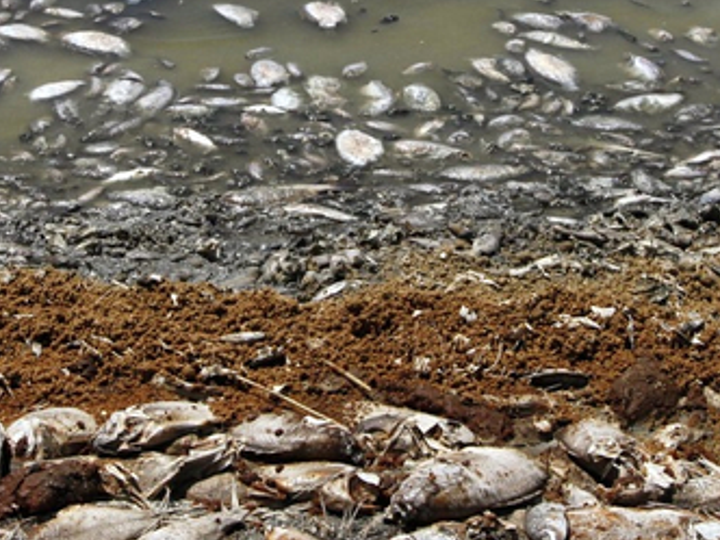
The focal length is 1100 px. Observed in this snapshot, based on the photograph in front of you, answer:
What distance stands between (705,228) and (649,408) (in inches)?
80.7

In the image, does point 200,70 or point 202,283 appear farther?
point 200,70

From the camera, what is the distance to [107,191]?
6.72m

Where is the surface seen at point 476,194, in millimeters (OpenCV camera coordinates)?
(701, -455, 6585)

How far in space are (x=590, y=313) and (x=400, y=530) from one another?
1.59 m

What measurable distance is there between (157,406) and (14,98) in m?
4.26

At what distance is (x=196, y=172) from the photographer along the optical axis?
695 cm

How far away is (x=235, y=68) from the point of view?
8321mm

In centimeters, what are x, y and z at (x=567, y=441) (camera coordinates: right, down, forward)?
(79, 65, 413)

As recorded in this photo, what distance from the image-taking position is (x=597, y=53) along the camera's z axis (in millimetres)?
8574

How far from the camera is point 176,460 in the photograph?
4.04m

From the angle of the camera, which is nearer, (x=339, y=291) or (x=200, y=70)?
(x=339, y=291)

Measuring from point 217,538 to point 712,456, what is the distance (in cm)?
187

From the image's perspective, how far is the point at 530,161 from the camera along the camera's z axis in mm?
7017

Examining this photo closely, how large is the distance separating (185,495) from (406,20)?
19.5ft

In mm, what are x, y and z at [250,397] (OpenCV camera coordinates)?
(-428, 509, 4427)

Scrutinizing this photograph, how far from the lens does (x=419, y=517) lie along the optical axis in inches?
147

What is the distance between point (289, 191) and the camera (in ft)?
21.9

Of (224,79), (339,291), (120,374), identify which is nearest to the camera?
(120,374)

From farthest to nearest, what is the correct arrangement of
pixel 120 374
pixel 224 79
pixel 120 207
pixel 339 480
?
pixel 224 79 → pixel 120 207 → pixel 120 374 → pixel 339 480

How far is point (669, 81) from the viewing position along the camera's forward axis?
8.15 m

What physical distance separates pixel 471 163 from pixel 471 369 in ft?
8.84

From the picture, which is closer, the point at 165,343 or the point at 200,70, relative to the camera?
the point at 165,343
